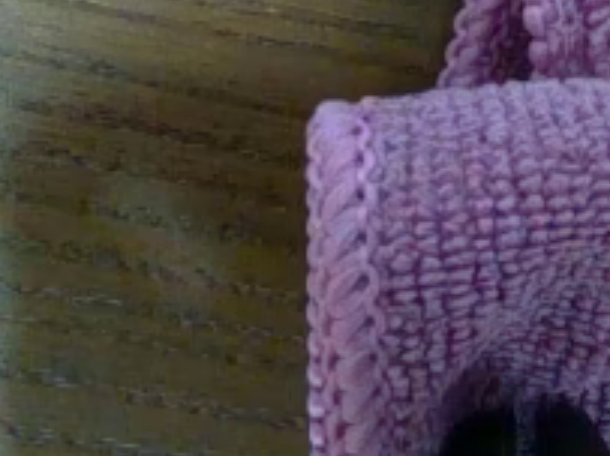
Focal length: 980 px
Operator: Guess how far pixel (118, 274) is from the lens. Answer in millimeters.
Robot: 93 millimeters
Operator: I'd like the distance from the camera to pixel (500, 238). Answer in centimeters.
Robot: 7.7 centimeters
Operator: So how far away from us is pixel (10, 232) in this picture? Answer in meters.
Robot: 0.091 meters
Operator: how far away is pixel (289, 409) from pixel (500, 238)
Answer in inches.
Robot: 1.3 inches
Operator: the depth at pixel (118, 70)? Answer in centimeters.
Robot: 8.8 centimeters
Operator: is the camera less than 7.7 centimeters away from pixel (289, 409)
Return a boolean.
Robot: False
